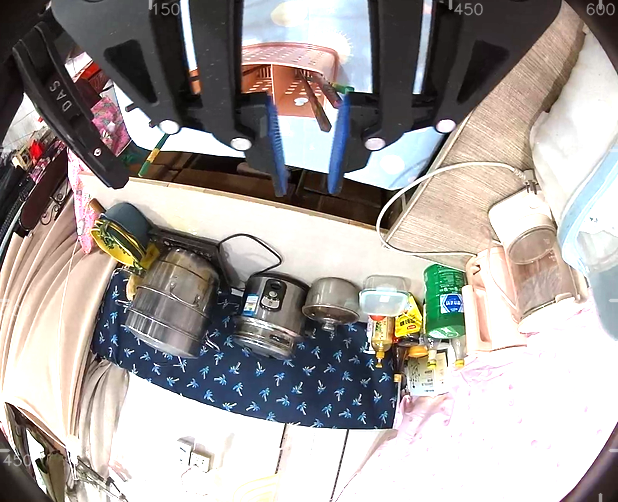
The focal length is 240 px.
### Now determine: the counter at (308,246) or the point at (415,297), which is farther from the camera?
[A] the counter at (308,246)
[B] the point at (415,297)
B

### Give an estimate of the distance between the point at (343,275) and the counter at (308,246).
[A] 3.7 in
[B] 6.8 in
B

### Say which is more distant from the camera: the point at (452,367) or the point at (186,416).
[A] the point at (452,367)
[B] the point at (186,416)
B

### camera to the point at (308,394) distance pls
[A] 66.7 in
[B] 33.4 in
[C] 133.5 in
B

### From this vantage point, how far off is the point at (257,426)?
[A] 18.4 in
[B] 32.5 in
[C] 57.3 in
B

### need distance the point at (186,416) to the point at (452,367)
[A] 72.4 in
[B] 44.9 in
B

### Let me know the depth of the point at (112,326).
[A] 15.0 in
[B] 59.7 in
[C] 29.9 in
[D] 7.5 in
C

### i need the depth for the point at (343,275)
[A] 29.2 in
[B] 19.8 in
A

